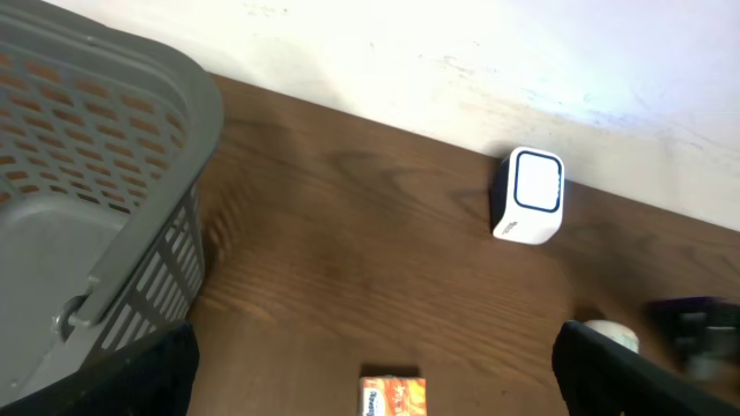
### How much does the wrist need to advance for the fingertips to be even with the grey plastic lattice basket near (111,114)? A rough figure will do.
24 cm forward.

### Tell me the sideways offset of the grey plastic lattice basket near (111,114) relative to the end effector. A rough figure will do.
From here, 22 cm left.

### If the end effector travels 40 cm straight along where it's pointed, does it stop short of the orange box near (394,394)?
No

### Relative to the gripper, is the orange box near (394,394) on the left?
No

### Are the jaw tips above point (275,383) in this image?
Yes.

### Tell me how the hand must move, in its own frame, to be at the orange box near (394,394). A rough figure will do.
Move 2 cm right, 29 cm down and 20 cm forward.

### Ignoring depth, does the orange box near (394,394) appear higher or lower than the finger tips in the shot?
The orange box near (394,394) is lower in the shot.

